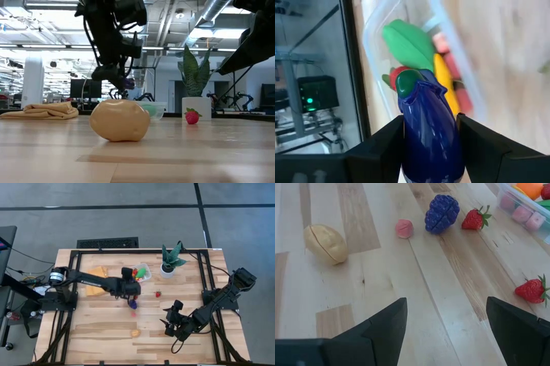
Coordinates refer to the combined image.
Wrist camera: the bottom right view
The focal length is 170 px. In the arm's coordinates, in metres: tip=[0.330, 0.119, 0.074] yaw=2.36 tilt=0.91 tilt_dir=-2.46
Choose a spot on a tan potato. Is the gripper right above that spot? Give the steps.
Tan potato: pixel (325, 243)
Where the gripper would land: (429, 333)
Error right in the picture ~ -0.128 m
Error up in the picture ~ 0.091 m
Picture right, in the arm's axes = (cos(yaw), sin(yaw)) = (cos(2.36), sin(2.36)) = (-0.710, 0.704)
Picture up, in the arm's axes = (-sin(yaw), cos(yaw)) = (-0.704, -0.710)
Move = error right * picture right + error up * picture up = -0.128 * (-0.710, 0.704) + 0.091 * (-0.704, -0.710) = (0.027, -0.155) m
Goal = tip + move = (0.330, 0.119) + (0.027, -0.155) = (0.357, -0.036) m
Distance to move = sqrt(0.027**2 + (-0.155)**2) = 0.157 m
Lined up (within 0.02 m)? 0.157 >= 0.02, so no
